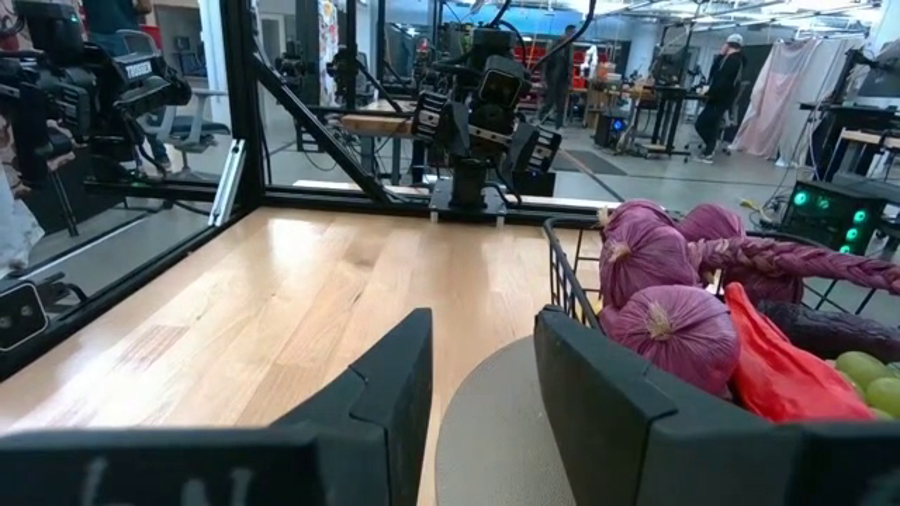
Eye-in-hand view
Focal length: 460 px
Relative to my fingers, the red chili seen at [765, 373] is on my right.
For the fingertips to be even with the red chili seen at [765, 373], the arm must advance 2 in.
